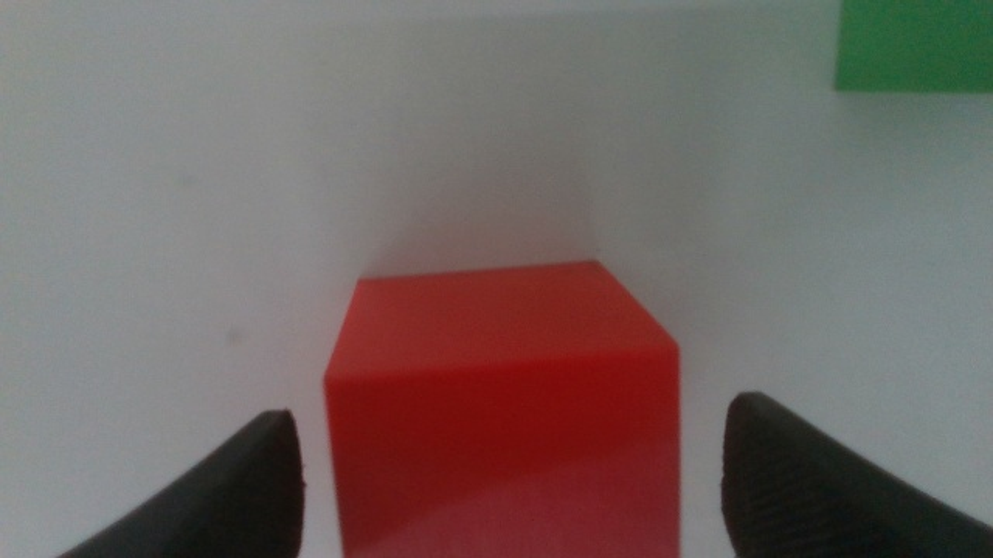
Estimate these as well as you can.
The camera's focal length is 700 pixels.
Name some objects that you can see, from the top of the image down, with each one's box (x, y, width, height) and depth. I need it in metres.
1. green block: [835, 0, 158, 93]; 0.149 m
2. red block: [324, 262, 356, 296]; 0.103 m

